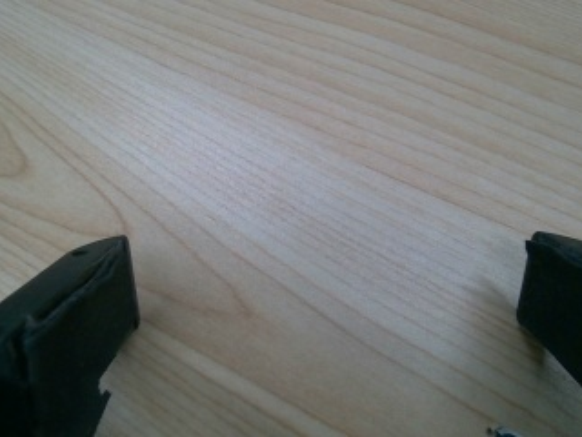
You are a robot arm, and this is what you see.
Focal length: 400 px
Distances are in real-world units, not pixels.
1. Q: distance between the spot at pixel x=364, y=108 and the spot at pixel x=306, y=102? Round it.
2 centimetres
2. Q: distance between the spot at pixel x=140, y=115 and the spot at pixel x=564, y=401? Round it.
14 centimetres
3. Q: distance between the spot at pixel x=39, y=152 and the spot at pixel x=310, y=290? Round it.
10 centimetres
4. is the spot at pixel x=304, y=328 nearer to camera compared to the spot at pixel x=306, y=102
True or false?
true
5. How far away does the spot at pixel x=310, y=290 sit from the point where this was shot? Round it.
11 centimetres
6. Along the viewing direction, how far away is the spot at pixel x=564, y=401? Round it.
9 centimetres
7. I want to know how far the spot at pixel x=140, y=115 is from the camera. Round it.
13 centimetres
